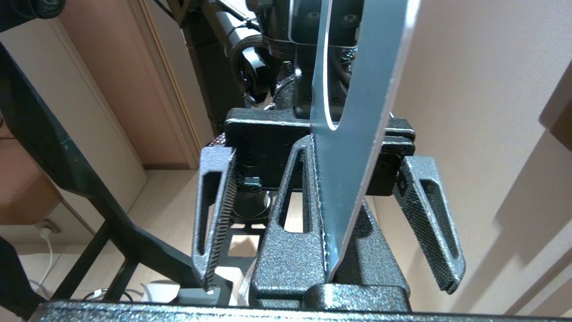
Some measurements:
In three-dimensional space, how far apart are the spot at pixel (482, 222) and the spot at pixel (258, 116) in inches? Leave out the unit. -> 16.2
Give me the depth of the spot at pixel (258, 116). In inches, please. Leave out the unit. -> 6.2
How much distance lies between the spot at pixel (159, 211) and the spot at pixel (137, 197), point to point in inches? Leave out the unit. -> 7.4
